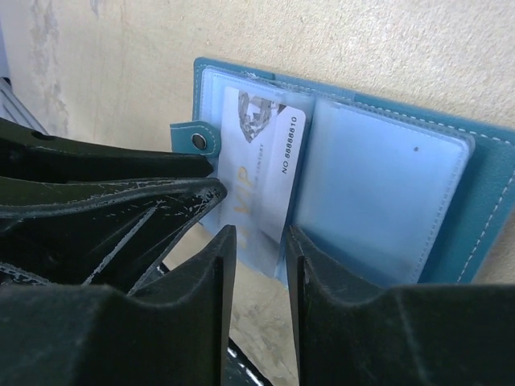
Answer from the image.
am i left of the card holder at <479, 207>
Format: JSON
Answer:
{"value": true}
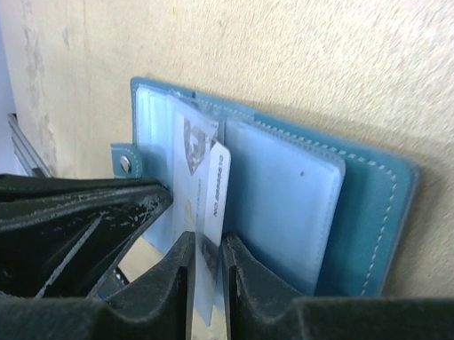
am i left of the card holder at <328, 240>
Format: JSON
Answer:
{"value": true}
